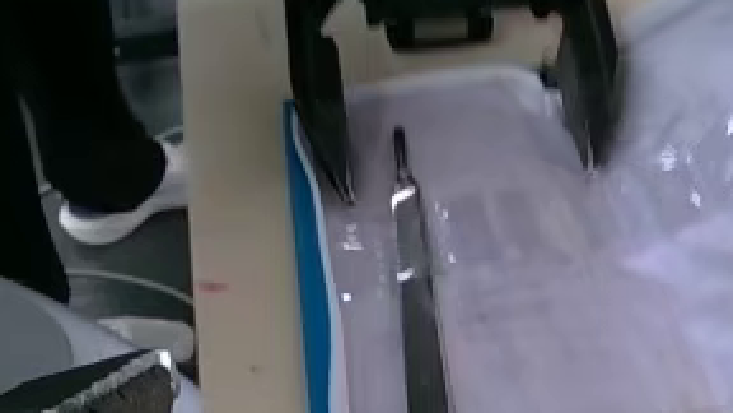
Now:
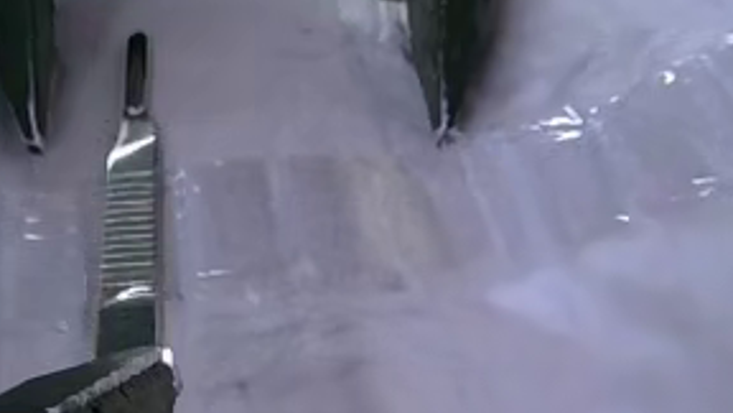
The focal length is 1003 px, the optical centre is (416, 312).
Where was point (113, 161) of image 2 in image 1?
[394, 203]
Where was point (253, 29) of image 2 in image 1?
[467, 118]
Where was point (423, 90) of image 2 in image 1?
[576, 145]
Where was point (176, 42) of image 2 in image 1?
[421, 130]
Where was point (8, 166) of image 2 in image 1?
[335, 211]
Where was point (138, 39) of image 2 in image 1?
[399, 131]
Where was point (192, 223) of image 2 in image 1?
[444, 233]
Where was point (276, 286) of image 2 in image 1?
[496, 265]
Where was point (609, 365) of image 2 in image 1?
[696, 296]
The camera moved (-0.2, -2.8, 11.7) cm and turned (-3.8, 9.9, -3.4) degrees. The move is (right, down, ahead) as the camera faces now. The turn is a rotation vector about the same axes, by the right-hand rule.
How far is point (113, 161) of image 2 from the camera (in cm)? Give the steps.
Match in image 1: (394, 203)
Lens distortion: small
With the camera's turn undone = (394, 203) rotated by (3.8, -9.9, 3.4) degrees = (226, 126)
Parallax in x = 226 - 113 = 113 px
Pixels from centre = 226 - 416 = -190 px
Depth = (focal length * move right - pixels from centre * move ahead) / parallax = (1003 * (-0.2) - (-190) * 11.7) / 113 = (-200.6 - (-2223)) / 113 = 2022.4 / 113 = 17.9 cm
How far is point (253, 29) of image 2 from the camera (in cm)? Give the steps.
Match in image 1: (467, 118)
Lens distortion: small
With the camera's turn undone = (467, 118) rotated by (3.8, -9.9, 3.4) degrees = (306, 45)
Parallax in x = 306 - 253 = 53 px
Pixels from centre = 306 - 416 = -110 px
Depth = (focal length * move right - pixels from centre * move ahead) / parallax = (1003 * (-0.2) - (-110) * 11.7) / 53 = (-200.6 - (-1287)) / 53 = 1086.4 / 53 = 20.5 cm
